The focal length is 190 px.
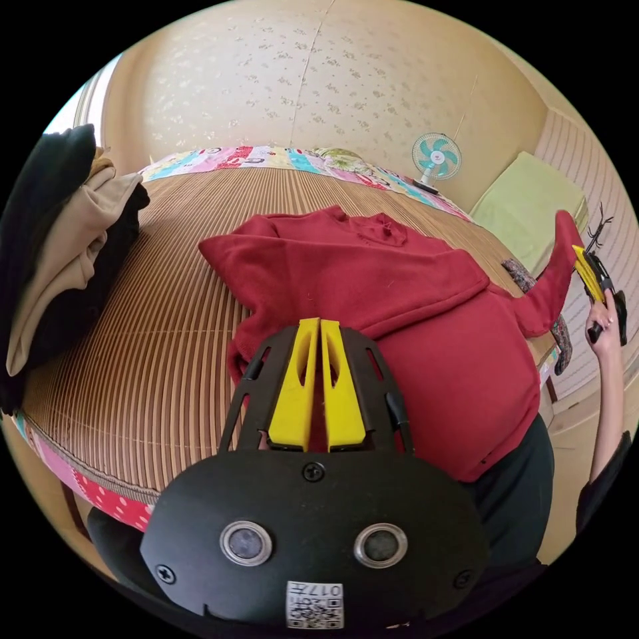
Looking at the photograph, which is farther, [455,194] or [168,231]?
[455,194]

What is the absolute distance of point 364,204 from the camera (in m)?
0.442

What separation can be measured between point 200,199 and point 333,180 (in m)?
0.459

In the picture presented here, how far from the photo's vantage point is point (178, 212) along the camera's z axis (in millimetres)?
262

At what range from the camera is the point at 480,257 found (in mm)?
470

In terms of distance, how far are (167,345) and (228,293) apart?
0.081 meters

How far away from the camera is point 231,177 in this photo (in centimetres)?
40.5

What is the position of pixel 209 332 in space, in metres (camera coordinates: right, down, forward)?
(-0.102, 0.005, 0.151)

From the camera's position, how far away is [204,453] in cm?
9.8

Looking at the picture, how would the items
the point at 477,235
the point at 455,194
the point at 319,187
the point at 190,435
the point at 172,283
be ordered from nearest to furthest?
the point at 190,435, the point at 172,283, the point at 319,187, the point at 477,235, the point at 455,194

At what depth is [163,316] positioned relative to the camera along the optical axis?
0.147m

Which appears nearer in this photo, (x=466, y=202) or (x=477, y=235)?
(x=477, y=235)

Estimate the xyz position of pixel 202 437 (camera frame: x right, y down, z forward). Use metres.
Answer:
(-0.086, 0.080, 0.104)

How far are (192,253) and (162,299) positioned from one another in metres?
0.083

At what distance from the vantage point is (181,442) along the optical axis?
97mm

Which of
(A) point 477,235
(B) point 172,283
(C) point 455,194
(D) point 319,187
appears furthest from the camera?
(C) point 455,194

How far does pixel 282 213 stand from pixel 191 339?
25.7 centimetres

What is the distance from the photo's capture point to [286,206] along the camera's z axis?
1.092 ft

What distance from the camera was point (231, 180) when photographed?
0.389m

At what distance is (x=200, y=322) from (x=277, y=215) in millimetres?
229

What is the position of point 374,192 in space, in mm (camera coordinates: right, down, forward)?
(188, -485, 559)

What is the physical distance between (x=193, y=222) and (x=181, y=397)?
28.8cm
